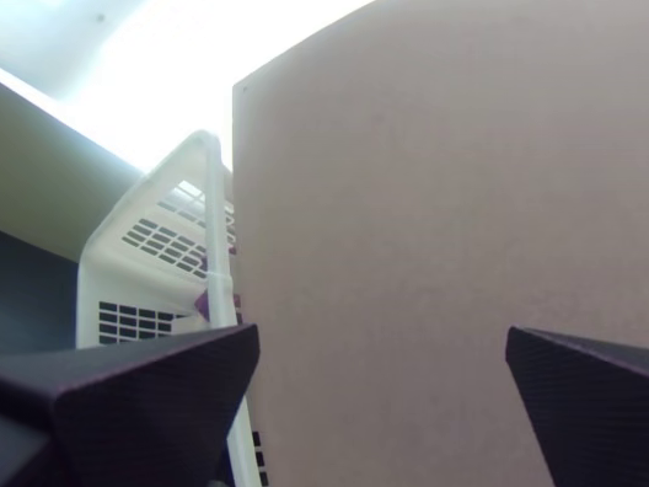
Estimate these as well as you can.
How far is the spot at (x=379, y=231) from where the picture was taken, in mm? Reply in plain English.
The spot at (x=379, y=231) appears at a camera distance of 351 millimeters.

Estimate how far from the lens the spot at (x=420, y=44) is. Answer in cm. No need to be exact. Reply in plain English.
In this image, the depth of the spot at (x=420, y=44) is roughly 40 centimeters.

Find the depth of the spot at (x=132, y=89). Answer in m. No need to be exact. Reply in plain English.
From where the picture was taken, the spot at (x=132, y=89) is about 0.70 meters away.

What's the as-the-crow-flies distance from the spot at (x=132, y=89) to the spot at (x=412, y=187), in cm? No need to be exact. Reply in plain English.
The distance of the spot at (x=132, y=89) from the spot at (x=412, y=187) is about 61 centimeters.

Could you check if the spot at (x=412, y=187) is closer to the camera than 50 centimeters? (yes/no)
Yes

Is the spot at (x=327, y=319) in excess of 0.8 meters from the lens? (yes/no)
No

